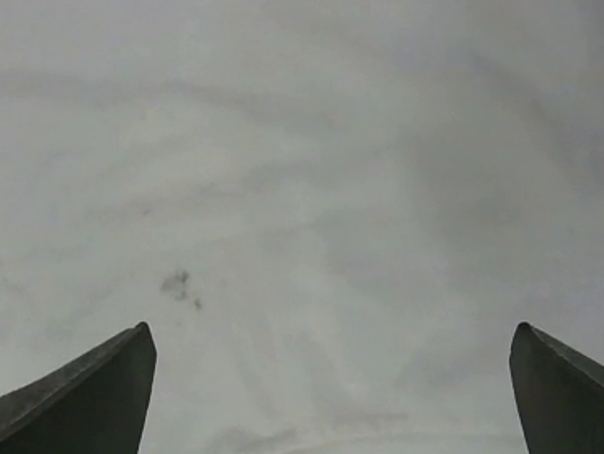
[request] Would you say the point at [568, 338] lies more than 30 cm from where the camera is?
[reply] No
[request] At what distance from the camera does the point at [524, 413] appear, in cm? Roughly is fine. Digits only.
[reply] 14
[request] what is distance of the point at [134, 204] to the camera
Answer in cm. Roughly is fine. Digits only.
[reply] 28
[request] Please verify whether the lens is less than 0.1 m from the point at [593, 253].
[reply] No
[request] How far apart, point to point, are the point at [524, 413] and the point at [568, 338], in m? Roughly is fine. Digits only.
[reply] 0.09
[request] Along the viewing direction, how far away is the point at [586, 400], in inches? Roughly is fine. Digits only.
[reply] 4
